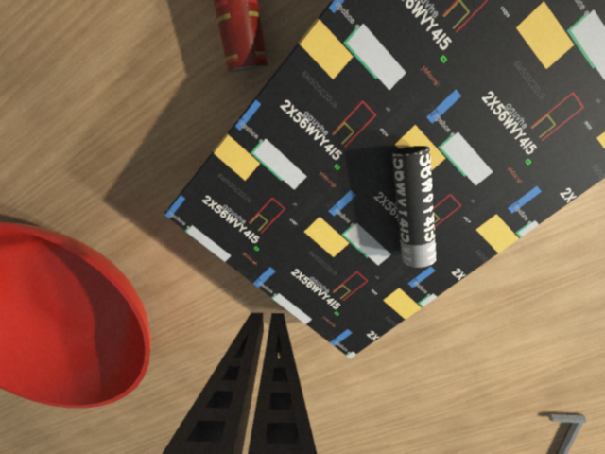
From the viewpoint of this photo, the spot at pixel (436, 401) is 23 cm away.
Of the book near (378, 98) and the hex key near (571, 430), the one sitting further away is the hex key.
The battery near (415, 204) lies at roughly 12 cm from the camera.
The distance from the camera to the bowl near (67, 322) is 22 cm.
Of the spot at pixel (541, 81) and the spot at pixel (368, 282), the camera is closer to the spot at pixel (541, 81).
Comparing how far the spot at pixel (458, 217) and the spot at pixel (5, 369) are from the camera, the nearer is the spot at pixel (458, 217).
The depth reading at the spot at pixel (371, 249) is 15 cm.
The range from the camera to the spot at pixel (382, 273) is 15 cm.
